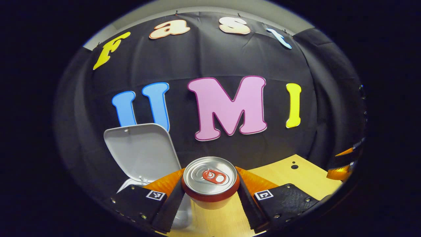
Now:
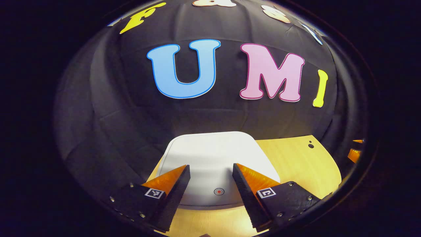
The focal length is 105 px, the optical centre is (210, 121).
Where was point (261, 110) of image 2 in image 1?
[223, 148]
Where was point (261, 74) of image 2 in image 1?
[213, 113]
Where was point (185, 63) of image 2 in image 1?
[142, 111]
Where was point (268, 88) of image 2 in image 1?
[224, 126]
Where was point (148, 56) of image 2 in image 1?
[112, 102]
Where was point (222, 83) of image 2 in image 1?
[177, 128]
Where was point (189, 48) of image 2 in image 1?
[142, 95]
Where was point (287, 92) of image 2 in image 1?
[248, 125]
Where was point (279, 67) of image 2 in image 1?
[233, 100]
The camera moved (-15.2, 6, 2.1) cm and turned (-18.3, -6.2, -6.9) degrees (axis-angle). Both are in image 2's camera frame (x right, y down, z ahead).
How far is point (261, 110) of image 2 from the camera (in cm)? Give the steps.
In image 1: (223, 148)
Lens distortion: too large to triangulate
Depth by eye ≈ 49.8 cm
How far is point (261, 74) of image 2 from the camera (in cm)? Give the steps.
In image 1: (213, 113)
Lens distortion: too large to triangulate
Depth by eye ≈ 39.0 cm
